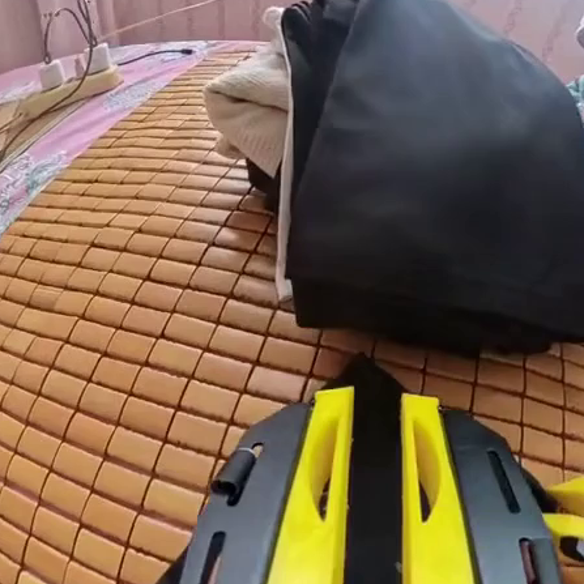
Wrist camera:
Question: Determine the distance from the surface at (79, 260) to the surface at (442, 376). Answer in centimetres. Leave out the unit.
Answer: 40.8

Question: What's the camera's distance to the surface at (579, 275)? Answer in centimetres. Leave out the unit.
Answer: 24.6

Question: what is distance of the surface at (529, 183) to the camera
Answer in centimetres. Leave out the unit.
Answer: 25.7

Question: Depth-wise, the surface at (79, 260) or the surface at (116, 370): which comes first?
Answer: surface at (116, 370)

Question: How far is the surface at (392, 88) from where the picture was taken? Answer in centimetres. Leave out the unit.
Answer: 25.2

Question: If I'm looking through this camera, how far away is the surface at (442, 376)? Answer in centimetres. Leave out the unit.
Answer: 28.9

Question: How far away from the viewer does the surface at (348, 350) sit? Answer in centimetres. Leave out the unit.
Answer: 31.1

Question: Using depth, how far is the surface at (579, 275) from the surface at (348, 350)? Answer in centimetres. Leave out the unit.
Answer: 21.0

